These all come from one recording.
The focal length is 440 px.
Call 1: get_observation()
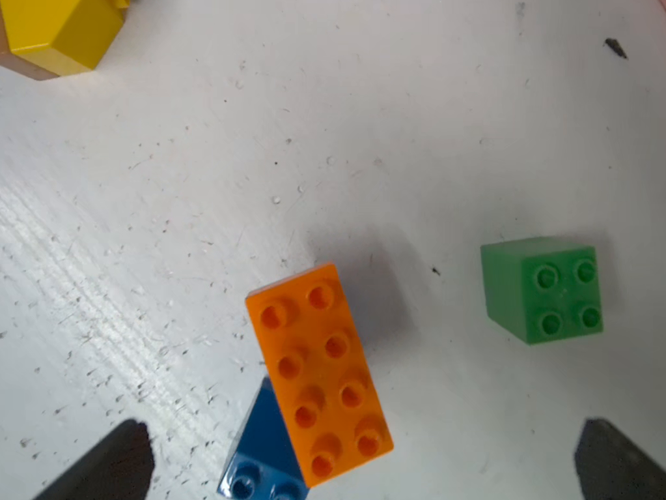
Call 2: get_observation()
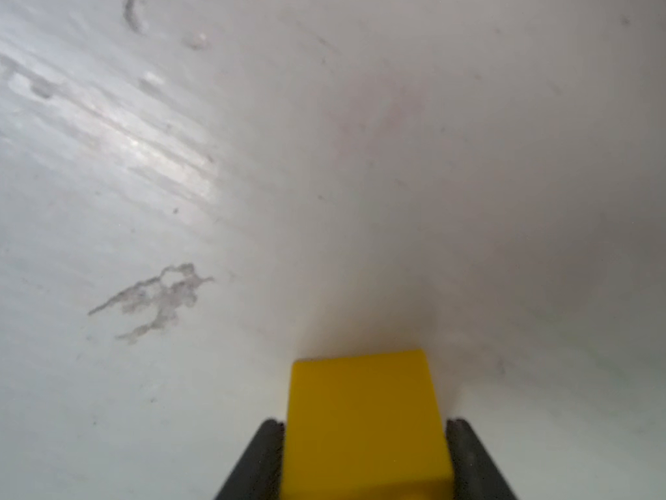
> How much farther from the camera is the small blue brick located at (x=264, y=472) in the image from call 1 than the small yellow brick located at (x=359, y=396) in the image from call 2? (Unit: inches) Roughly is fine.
3 in
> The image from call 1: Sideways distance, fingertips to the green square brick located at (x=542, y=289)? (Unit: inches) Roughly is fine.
3 in to the right
